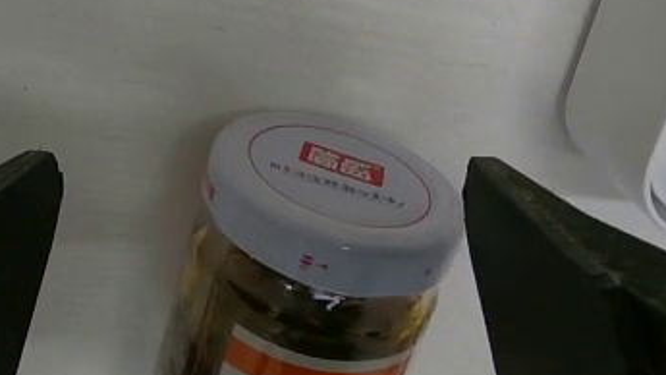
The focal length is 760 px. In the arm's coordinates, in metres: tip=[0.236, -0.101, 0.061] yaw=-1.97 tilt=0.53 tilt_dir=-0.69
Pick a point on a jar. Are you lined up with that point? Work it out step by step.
Jar: pixel (327, 234)
Going straight down, the gripper lands at: (252, 153)
Error right in the image ≈ 0.012 m
Error up in the image ≈ -0.008 m
Image right, in the arm's axes = (cos(yaw), sin(yaw)) = (cos(-1.97), sin(-1.97)) = (-0.389, -0.921)
Image up, in the arm's axes = (-sin(yaw), cos(yaw)) = (0.921, -0.389)
Move = error right × image right + error up × image up = 0.012 × (-0.389, -0.921) + (-0.008) × (0.921, -0.389) = (-0.012, -0.008) m
Goal = tip + move = (0.236, -0.101) + (-0.012, -0.008) = (0.224, -0.109) m
Distance to move = √((-0.012)² + (-0.008)²) = 0.014 m
Lined up (within 0.02 m)? 0.014 < 0.02, so yes
